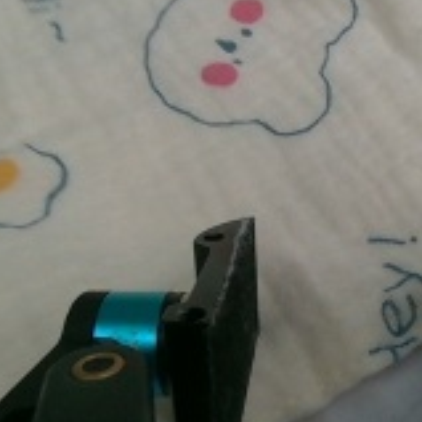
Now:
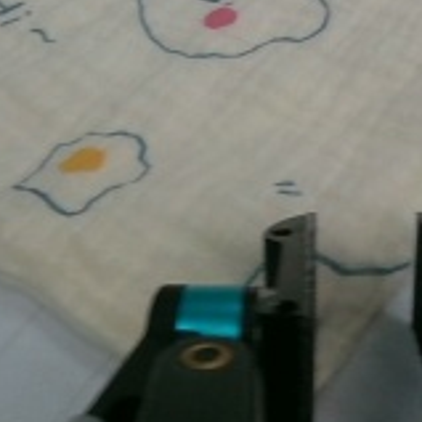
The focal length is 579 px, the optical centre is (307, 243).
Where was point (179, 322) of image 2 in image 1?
on the gripper
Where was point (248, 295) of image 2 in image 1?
on the gripper
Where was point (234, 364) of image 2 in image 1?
on the gripper
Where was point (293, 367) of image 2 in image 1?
on the gripper
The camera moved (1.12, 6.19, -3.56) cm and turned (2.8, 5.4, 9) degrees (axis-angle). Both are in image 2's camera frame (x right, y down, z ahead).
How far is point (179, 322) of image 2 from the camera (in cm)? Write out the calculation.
Match in image 1: it moves with the camera, so can't triangulate
Estimated depth ~ 7.9 cm
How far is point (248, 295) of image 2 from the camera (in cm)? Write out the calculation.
Match in image 1: it moves with the camera, so can't triangulate
Estimated depth ~ 8.2 cm
